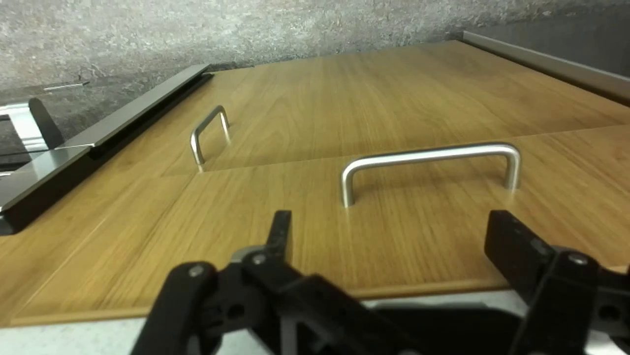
Given the spot at pixel (22,151) and the drawer handle near (433,155), the farther one from the lens is the spot at pixel (22,151).
In this image, the depth of the spot at pixel (559,179) is roughly 236 mm.
Seen from the camera, the spot at pixel (299,34) lies at a depth of 888 mm.
